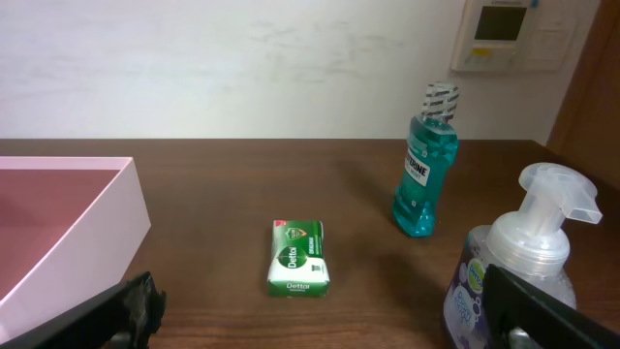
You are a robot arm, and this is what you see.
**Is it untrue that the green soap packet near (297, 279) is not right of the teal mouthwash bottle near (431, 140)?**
no

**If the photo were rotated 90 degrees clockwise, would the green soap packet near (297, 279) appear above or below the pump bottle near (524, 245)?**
above

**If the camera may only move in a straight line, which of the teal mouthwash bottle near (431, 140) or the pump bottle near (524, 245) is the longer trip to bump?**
the teal mouthwash bottle

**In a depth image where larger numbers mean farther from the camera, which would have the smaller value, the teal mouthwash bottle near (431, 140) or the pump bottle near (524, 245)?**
the pump bottle

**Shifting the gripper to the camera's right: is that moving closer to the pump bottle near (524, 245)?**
yes

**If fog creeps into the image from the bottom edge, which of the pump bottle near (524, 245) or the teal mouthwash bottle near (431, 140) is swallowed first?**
the pump bottle

